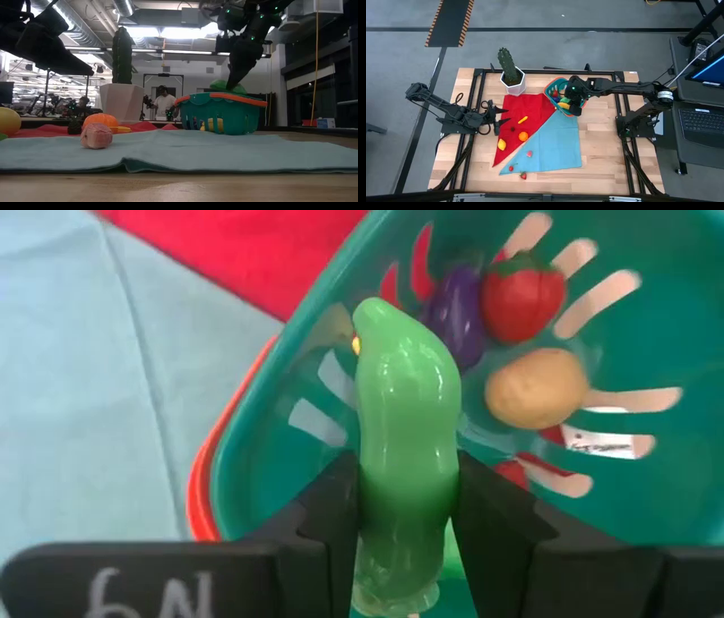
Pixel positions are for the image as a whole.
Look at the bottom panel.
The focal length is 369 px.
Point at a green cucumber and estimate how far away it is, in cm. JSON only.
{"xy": [404, 426], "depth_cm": 8.5}
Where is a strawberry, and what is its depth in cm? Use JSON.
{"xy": [522, 294], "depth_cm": 18.8}
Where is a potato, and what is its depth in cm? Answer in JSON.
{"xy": [536, 389], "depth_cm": 19.2}
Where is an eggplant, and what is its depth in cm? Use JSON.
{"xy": [454, 306], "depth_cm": 19.9}
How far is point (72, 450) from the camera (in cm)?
21.4
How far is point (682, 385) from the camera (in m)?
0.164
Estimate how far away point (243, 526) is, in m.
0.139
